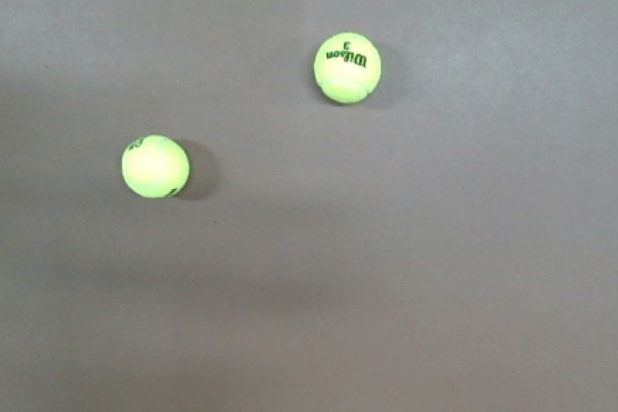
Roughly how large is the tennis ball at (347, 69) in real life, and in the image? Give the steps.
Actual size ≈ 6.6 cm
Endpoints: (347, 33), (347, 103)
Size in the image = 103 - 33 = 70 px
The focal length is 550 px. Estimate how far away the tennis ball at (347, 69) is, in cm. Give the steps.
Depth = focal length * actual size / size in the image = 550 * 6.6 / 70 = 51.9 cm
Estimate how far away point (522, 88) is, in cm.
59.2
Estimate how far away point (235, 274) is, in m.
0.654
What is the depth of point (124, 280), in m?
0.660
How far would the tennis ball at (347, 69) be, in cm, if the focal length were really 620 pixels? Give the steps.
Depth = focal length * actual size / size in the image = 620 * 6.6 / 70 = 58.5 cm
